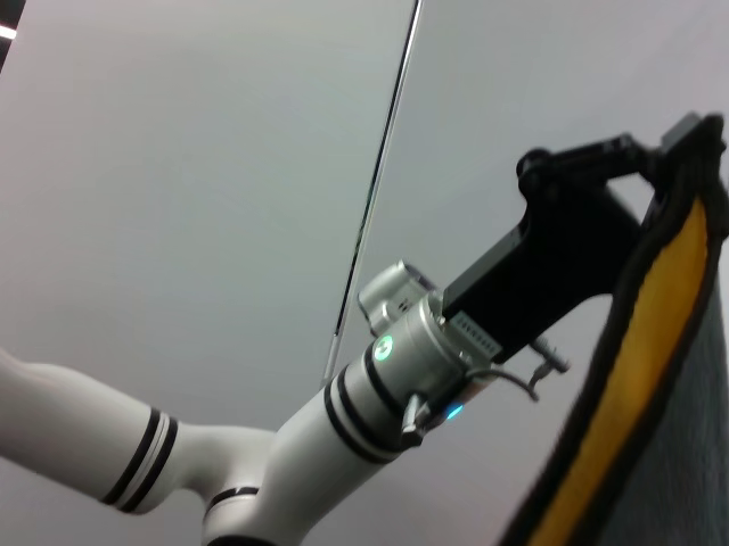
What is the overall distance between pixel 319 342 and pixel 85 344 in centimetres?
21.0

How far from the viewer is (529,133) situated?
749mm

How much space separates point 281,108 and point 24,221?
0.869 ft

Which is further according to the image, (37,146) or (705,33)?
(705,33)

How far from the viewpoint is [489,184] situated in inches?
28.57

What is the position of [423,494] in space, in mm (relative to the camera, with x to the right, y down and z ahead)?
(49, 209, 659)

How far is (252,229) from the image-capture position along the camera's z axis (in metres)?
0.673

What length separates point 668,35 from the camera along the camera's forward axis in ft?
2.661

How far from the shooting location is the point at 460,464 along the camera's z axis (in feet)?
2.202

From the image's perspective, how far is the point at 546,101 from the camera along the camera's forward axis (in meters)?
0.761

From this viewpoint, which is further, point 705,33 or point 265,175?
point 705,33

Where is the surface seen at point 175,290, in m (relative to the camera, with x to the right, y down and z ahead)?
(-0.184, 0.014, 0.649)

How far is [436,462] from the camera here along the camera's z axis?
667 millimetres

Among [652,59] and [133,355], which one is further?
[652,59]

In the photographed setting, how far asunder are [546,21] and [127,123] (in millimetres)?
468

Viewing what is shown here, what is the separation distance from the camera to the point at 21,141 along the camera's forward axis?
0.648 meters

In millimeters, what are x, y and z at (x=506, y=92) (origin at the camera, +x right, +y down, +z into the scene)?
(146, -199, 754)

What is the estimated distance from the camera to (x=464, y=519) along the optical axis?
0.663m

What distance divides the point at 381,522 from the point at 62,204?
1.376 feet

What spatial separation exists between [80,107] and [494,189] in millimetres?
419

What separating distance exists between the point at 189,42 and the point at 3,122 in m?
0.191
